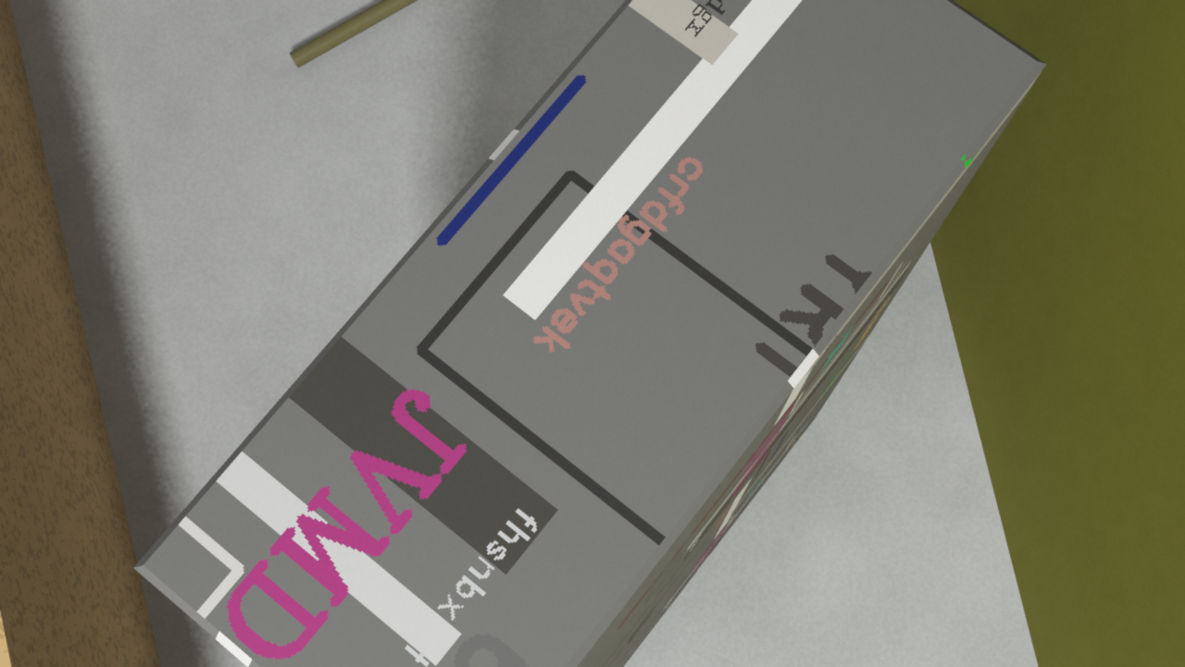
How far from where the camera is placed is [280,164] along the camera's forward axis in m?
0.319

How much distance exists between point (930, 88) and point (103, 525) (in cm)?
20.4

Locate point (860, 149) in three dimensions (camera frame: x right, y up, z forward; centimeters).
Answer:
(2.5, 1.7, 13.4)

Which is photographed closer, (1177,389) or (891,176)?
(891,176)

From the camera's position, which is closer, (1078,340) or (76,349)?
(1078,340)

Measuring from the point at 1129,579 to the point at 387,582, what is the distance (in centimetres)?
14.9

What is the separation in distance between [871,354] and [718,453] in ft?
0.605

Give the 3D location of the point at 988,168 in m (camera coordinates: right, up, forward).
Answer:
(0.073, 0.030, 0.263)

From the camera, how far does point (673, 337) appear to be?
0.425 ft

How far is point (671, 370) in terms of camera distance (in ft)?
0.423

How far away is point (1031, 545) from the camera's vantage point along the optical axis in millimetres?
278

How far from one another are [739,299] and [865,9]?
0.032 m

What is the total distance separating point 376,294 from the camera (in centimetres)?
13.1

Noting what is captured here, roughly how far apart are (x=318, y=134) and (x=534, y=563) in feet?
0.701

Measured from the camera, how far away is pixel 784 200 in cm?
13.3

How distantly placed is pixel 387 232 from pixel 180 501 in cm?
7.2

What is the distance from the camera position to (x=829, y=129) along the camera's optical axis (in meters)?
0.135

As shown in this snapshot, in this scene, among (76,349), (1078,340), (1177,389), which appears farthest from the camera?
(76,349)

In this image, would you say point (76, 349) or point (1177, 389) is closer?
point (1177, 389)

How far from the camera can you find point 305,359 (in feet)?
1.007

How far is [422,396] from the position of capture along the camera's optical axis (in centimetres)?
12.9

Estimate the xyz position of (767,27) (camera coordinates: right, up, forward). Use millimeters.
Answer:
(17, 29, 137)

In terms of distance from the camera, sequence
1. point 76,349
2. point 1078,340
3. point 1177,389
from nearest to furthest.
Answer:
point 1177,389
point 1078,340
point 76,349
